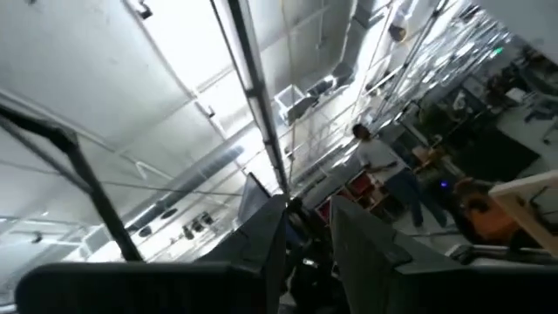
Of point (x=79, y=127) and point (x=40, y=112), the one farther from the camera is point (x=79, y=127).
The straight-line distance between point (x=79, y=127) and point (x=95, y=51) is 2ft.
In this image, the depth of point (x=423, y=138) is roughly 13ft.
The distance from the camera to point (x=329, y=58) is 10ft.
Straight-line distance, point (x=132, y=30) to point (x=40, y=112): 2ft.
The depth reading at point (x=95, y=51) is 5ft.
